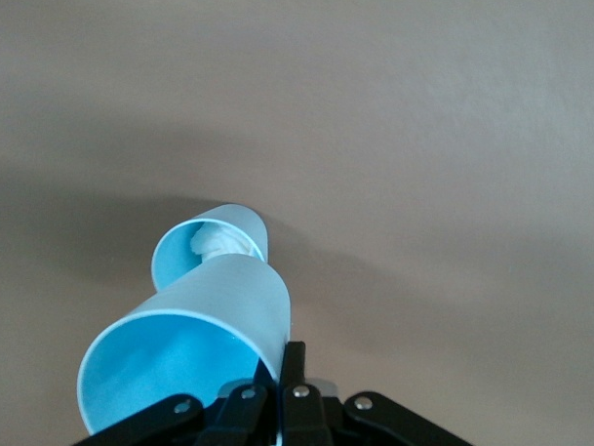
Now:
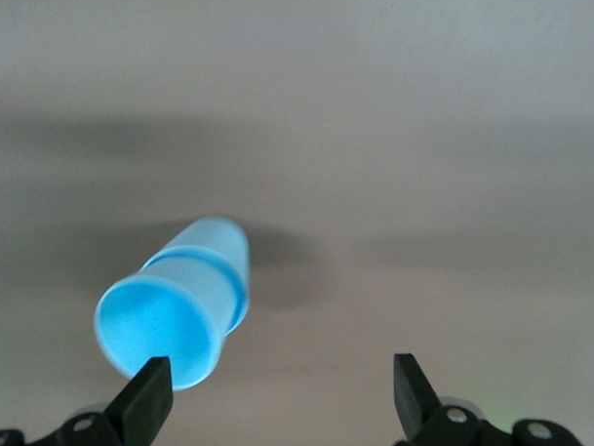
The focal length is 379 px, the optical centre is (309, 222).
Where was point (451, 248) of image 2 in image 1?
[462, 300]
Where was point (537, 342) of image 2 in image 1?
[517, 419]
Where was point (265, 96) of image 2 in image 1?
[336, 102]
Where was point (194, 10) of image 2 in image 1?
[298, 4]
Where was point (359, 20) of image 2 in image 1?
[444, 61]
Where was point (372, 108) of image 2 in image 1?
[430, 144]
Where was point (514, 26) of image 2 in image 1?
[577, 110]
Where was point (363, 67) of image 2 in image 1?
[434, 104]
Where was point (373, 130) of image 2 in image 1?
[424, 165]
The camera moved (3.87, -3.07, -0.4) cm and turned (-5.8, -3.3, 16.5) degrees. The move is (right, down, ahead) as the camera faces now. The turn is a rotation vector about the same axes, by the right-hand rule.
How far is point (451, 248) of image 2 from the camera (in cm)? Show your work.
Same point in image 1: (462, 300)
Lens distortion: small
Without the rotation = (462, 300) rotated by (5.8, 3.3, -16.5) degrees = (497, 212)
Disparity in x = 497 - 451 = 46 px
Pixels from centre = 497 - 309 = 188 px
Depth = (focal length * move right - pixels from centre * move ahead) / disparity = (379 * 3.87 - 188 * (-0.4)) / 46 = (1466.73 - (-75.2)) / 46 = 1541.93 / 46 = 33.5 cm
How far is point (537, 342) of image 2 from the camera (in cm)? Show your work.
Same point in image 1: (517, 419)
Lens distortion: small
Without the rotation = (517, 419) rotated by (5.8, 3.3, -16.5) degrees = (580, 311)
Disparity in x = 580 - 537 = 43 px
Pixels from centre = 580 - 309 = 271 px
Depth = (focal length * move right - pixels from centre * move ahead) / disparity = (379 * 3.87 - 271 * (-0.4)) / 43 = (1466.73 - (-108.4)) / 43 = 1575.13 / 43 = 36.6 cm
